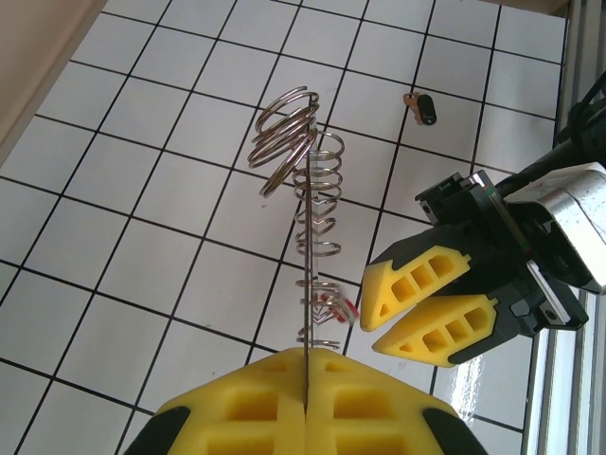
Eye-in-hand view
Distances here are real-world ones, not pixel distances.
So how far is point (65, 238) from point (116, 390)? About 0.197 m
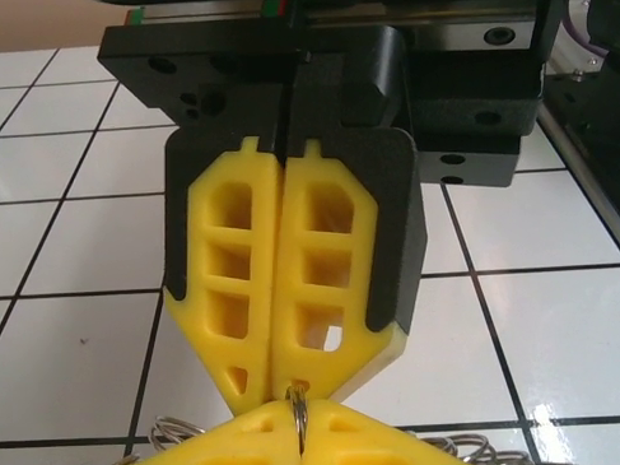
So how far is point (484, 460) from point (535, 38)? About 0.200 m
